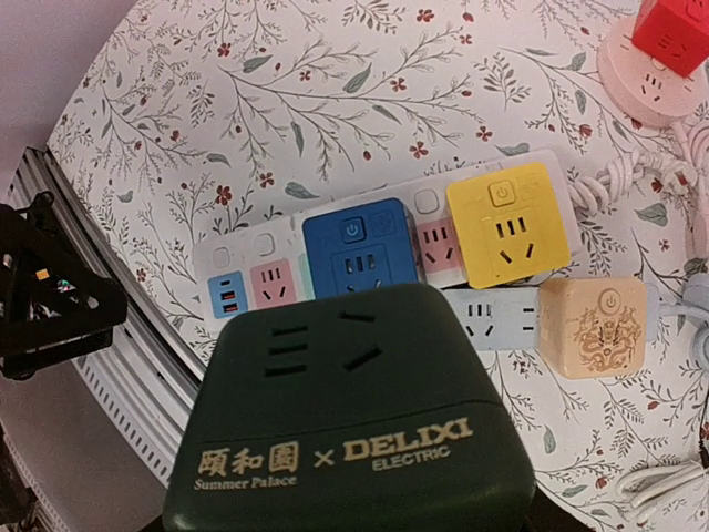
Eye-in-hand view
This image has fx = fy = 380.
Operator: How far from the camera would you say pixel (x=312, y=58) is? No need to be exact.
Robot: Estimated at 0.31 meters.
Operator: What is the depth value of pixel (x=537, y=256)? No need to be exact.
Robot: It's roughly 0.18 meters from the lens.
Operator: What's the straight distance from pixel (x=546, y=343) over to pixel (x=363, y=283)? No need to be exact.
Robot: The distance is about 0.12 meters.
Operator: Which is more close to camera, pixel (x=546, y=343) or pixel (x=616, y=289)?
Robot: Pixel (x=616, y=289).
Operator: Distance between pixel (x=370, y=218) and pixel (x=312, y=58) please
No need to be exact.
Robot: Just about 0.20 meters.
